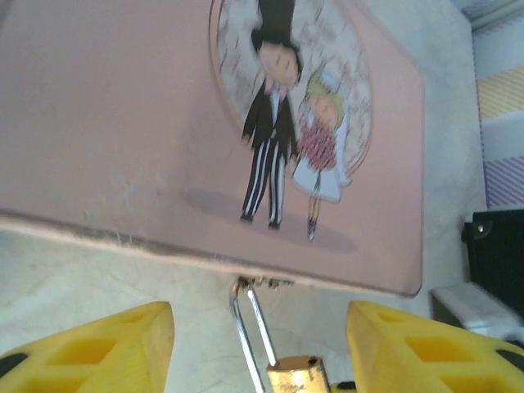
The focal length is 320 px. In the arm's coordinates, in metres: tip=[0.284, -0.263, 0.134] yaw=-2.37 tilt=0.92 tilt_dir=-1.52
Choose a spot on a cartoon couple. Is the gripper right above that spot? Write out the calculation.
Cartoon couple: at (319, 175)
Where the gripper would land: (124, 291)
Error right in the picture ≈ 0.062 m
Error up in the picture ≈ 0.058 m
Picture right, in the arm's axes = (cos(yaw), sin(yaw)) = (cos(-2.37), sin(-2.37)) = (-0.717, -0.697)
Picture up, in the arm's axes = (-sin(yaw), cos(yaw)) = (0.697, -0.717)
Move = error right × picture right + error up × picture up = 0.062 × (-0.717, -0.697) + 0.058 × (0.697, -0.717) = (-0.004, -0.085) m
New position = tip + move = (0.284, -0.263) + (-0.004, -0.085) = (0.280, -0.348) m
Length of the move = √((-0.004)² + (-0.085)²) = 0.085 m
Lined up (within 0.02 m)? 0.085 ≥ 0.02, so no
